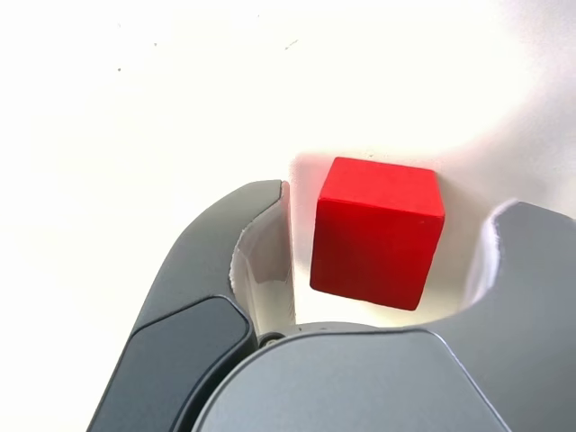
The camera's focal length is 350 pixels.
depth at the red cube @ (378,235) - 4.5 inches.
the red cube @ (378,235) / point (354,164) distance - 1.4 inches.
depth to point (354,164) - 5.4 inches.
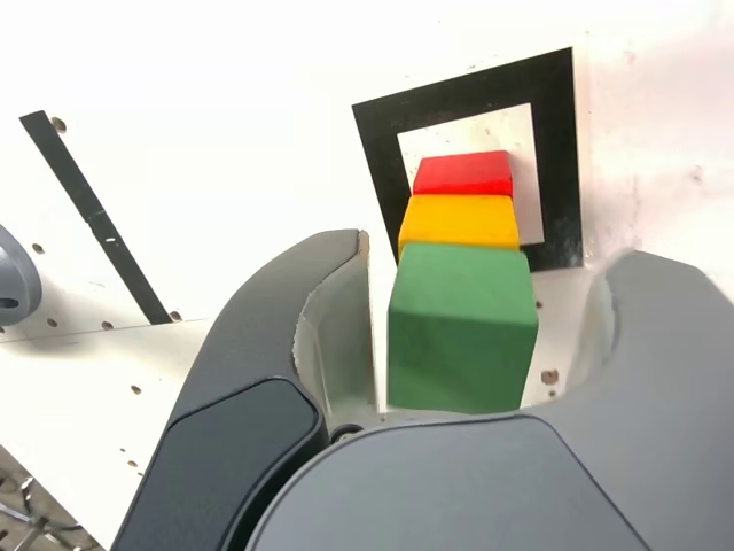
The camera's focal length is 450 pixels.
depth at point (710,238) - 8.3 inches.
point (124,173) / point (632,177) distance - 10.6 inches.
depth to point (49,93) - 9.5 inches.
